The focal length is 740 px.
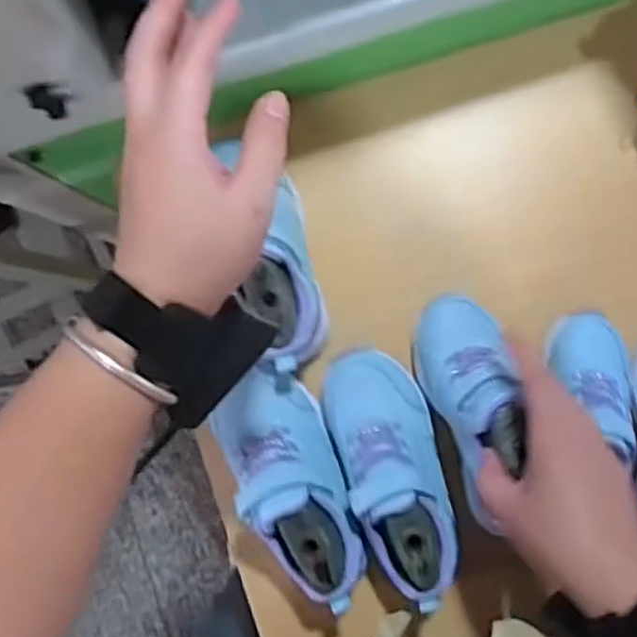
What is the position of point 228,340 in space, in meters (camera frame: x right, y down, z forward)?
(-0.045, 0.010, 0.405)

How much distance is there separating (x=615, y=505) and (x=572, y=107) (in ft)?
1.131

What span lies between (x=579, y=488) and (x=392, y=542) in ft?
0.486

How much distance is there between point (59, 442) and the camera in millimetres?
359

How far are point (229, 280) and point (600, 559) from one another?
26.5 centimetres

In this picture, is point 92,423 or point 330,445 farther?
point 330,445

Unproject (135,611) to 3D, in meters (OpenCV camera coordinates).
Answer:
(-0.298, 0.490, 1.387)

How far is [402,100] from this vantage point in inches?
25.96

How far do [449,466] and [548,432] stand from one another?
13.9cm

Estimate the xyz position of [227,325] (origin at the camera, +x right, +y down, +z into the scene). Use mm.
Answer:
(-45, 2, 401)

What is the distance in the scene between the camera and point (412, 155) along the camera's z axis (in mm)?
674

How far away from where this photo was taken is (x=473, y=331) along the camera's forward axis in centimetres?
56.6

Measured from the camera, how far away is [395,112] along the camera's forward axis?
26.04 inches

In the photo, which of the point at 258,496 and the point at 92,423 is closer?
the point at 92,423

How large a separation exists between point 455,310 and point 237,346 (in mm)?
221

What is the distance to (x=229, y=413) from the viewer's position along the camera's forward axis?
0.568 m

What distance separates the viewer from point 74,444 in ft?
1.186

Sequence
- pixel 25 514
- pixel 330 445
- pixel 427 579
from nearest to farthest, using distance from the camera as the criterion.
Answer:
pixel 25 514, pixel 427 579, pixel 330 445

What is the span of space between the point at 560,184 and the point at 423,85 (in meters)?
0.156

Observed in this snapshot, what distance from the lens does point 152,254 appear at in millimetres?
357

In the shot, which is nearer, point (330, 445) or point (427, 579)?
point (427, 579)

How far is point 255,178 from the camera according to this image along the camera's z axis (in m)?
0.359

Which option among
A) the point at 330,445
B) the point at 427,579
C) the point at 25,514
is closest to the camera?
the point at 25,514
